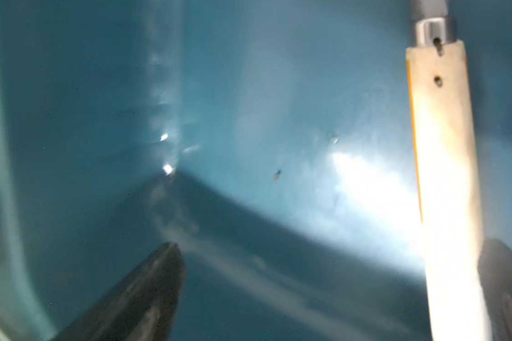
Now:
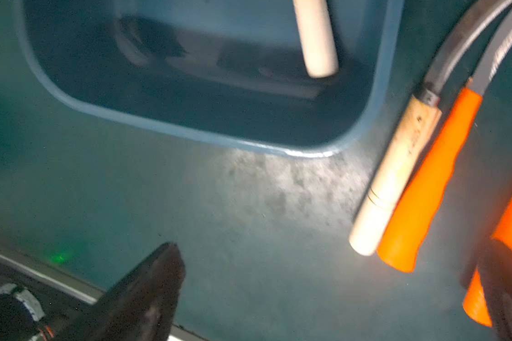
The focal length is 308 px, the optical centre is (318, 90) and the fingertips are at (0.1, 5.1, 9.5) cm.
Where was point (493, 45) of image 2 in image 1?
out of view
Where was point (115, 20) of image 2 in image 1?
[148, 185]
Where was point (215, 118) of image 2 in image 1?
out of view
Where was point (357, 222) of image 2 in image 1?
out of view
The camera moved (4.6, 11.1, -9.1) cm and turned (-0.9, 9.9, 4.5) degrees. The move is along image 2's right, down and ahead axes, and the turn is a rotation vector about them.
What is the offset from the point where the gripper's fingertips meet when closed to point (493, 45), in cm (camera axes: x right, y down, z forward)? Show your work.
Same point in image 1: out of view, so can't triangulate
Estimated depth ≈ 21.7 cm
Right of the camera ≈ 12.4 cm
Down from the camera ≈ -2.9 cm
Offset = (right, down, depth) − fingertips = (12.4, -2.9, 21.7) − (0.1, 5.1, 9.5) = (12.3, -8.0, 12.2) cm
Between the fingers? no
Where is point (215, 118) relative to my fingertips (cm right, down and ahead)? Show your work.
Same point in image 1: out of view, so can't triangulate
Estimated depth ≈ 21.1 cm
Right of the camera = (x − centre x) × depth / focal length = (215 − 318) × 21.1 / 308 = -7.1 cm
Down from the camera = (y − centre y) × depth / focal length = (118 − 90) × 21.1 / 308 = 1.9 cm
Offset = (right, down, depth) − fingertips = (-7.1, 1.9, 21.1) − (0.1, 5.1, 9.5) = (-7.2, -3.2, 11.6) cm
Between the fingers? no
